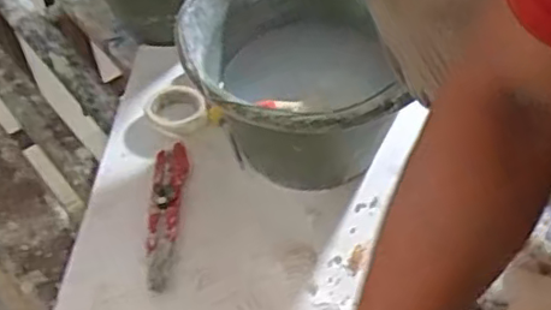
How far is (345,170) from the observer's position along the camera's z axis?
0.74 metres

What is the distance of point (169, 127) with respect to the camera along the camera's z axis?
31.13 inches

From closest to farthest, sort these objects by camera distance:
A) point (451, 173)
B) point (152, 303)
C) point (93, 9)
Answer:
1. point (451, 173)
2. point (152, 303)
3. point (93, 9)

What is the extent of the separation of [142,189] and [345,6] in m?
0.29

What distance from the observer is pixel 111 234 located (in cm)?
71.9

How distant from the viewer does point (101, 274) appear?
0.70m

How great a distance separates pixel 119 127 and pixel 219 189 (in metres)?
0.14

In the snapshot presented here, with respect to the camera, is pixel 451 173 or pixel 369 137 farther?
pixel 369 137

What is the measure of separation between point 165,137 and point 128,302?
0.19m

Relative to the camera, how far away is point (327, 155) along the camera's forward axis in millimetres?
732

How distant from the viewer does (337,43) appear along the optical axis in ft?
2.60

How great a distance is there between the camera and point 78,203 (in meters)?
0.78

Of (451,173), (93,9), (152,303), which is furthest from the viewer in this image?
(93,9)

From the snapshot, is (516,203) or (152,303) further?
(152,303)

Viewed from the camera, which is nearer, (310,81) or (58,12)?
(310,81)

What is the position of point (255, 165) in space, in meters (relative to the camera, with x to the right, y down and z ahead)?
(-0.020, 0.010, 0.751)

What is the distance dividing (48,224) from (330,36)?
1.167 ft

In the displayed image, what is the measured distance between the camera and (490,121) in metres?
0.41

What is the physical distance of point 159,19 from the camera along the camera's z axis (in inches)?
33.32

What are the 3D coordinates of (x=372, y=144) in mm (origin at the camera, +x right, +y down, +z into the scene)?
(99, -10, 731)

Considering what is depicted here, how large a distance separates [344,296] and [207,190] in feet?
0.58

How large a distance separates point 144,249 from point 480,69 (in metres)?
0.42

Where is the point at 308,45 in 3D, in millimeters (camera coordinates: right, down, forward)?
(37, -121, 789)
